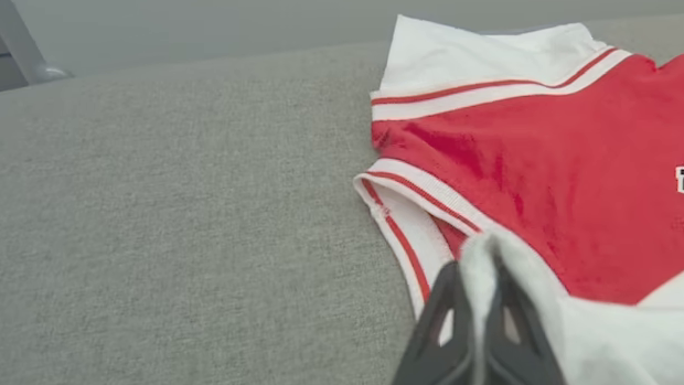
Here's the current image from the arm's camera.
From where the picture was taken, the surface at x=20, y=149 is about 33.6cm away.
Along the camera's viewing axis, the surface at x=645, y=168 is 24.2cm out.
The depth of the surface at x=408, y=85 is 28.8cm.
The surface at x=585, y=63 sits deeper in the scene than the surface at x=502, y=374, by 23.2cm.
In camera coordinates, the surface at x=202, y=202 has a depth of 27.3cm.
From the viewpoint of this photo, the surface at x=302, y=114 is 32.1cm away.
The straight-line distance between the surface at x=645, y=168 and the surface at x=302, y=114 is 18.8cm.
